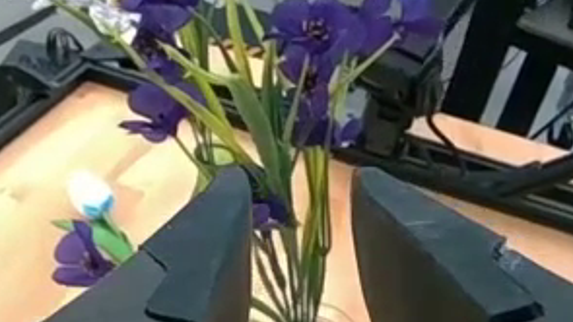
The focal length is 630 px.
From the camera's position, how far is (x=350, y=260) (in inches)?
24.17

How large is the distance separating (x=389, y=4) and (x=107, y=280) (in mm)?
214

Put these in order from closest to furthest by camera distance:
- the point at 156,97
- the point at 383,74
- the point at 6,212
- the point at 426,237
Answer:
the point at 426,237
the point at 156,97
the point at 6,212
the point at 383,74

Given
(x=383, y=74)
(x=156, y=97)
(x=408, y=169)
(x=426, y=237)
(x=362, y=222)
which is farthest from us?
(x=408, y=169)

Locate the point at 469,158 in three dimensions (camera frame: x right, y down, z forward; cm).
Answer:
(21.5, -0.5, 76.6)

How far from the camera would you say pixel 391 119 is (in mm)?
712

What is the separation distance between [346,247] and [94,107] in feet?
1.104

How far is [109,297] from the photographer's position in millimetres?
65

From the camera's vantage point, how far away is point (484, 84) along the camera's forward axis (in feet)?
3.747

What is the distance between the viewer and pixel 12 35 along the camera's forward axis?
100.80 inches

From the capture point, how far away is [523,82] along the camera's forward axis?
3.742 ft

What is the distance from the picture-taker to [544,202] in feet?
2.395

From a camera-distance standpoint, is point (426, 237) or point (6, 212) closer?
point (426, 237)

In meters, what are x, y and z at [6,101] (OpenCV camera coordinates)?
(-0.331, -0.070, 0.717)

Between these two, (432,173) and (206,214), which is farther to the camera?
(432,173)

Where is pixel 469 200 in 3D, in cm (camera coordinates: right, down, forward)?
(20.3, 4.3, 72.8)

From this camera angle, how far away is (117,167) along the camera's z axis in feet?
2.137

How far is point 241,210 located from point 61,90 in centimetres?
67.9

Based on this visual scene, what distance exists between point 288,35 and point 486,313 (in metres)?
0.193

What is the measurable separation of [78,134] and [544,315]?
67.3cm

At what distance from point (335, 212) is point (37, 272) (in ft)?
0.979

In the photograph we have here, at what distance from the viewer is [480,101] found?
115.2 centimetres

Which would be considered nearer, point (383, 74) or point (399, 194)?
point (399, 194)
